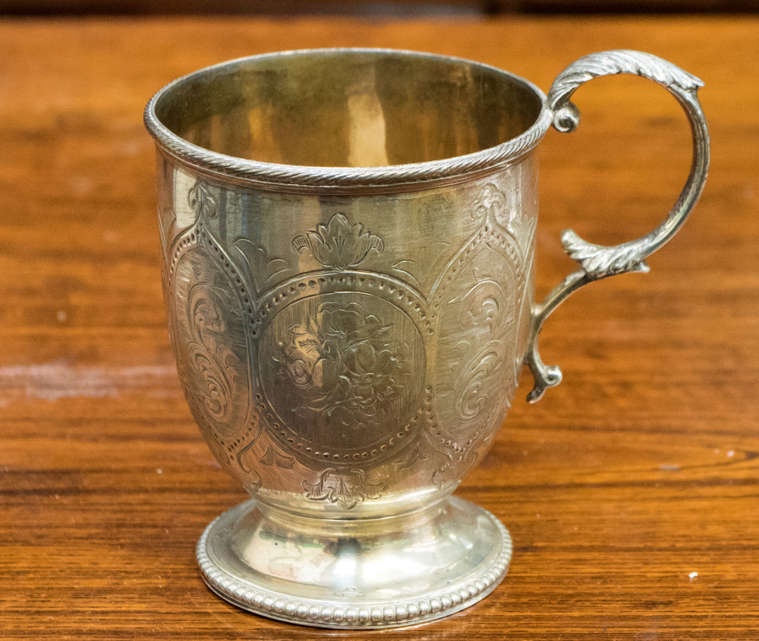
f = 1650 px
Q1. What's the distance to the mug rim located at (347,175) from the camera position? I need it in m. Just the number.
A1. 0.289

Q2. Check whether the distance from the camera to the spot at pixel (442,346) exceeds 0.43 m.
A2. No.

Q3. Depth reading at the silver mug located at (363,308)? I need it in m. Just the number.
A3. 0.301

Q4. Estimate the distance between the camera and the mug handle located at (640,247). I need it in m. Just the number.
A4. 0.326

